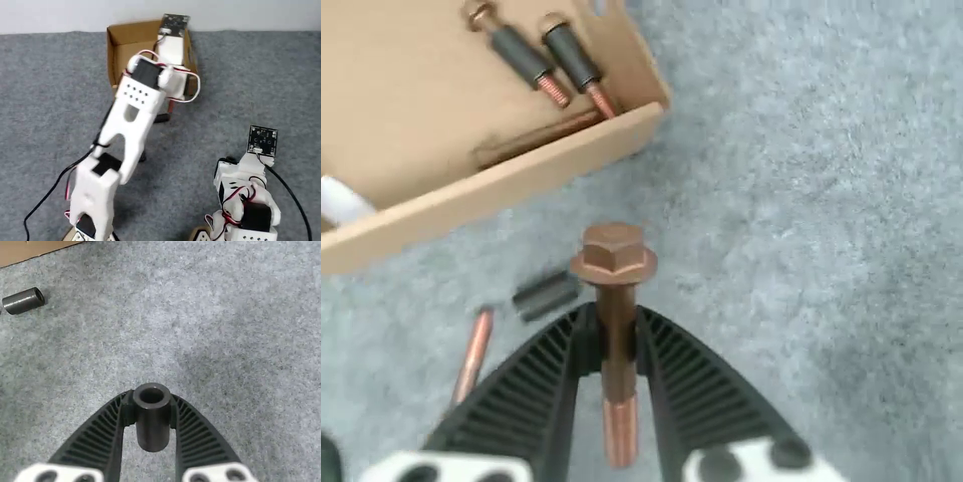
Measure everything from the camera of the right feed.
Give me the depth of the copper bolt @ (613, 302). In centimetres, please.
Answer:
12.0 centimetres.
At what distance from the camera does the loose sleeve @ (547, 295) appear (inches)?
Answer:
Depth: 9.0 inches.
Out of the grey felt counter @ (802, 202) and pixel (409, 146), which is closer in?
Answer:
Pretty sure it's pixel (409, 146).
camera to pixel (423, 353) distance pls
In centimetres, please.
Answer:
Around 22.3 centimetres.
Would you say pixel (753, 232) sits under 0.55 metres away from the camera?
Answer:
Yep.
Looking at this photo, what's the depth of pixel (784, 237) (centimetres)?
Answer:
24.7 centimetres or so.
